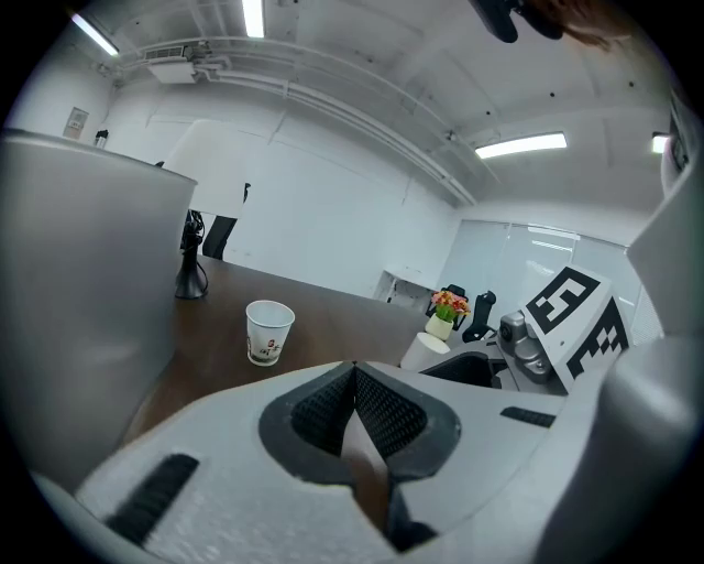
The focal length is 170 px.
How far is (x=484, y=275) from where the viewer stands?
7.973 feet

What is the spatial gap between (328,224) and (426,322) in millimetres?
2270

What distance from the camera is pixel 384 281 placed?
315.7 cm

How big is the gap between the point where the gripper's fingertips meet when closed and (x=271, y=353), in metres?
0.178

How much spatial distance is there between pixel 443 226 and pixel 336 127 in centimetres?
281.4

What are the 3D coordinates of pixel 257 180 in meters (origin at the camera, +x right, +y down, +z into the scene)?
(-1.400, -1.519, 2.062)

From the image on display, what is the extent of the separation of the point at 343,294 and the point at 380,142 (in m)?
3.077

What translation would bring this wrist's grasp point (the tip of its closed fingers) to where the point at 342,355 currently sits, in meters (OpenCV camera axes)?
(-0.027, 0.101, 0.220)

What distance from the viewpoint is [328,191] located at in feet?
7.974

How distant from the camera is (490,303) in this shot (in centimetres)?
198.7

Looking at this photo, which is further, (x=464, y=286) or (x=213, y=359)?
(x=464, y=286)

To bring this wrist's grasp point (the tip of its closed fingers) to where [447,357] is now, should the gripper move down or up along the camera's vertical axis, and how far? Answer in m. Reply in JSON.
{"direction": "down", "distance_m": 0.034}

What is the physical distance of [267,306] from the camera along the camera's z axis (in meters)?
0.256

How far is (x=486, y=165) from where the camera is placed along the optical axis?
1826 millimetres

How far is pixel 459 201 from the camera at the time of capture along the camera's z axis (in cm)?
316.4

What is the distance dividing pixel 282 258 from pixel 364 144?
2377 millimetres

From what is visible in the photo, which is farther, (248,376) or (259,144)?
(259,144)

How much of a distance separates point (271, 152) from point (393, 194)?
2.140m

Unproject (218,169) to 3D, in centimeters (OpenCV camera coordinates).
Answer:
(-24.0, -20.3, 21.6)

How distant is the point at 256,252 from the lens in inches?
93.77

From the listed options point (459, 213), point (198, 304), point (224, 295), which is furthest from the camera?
point (459, 213)

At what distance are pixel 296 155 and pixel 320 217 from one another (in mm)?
1055

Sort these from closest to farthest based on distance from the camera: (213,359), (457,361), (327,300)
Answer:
(457,361), (213,359), (327,300)

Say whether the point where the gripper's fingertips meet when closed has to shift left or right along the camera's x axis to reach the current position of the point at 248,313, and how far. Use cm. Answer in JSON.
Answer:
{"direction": "left", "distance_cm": 15.1}

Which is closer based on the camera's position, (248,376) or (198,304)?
(248,376)

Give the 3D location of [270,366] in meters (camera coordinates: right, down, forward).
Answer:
(-0.130, 0.135, 0.232)

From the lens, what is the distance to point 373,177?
2.566 meters
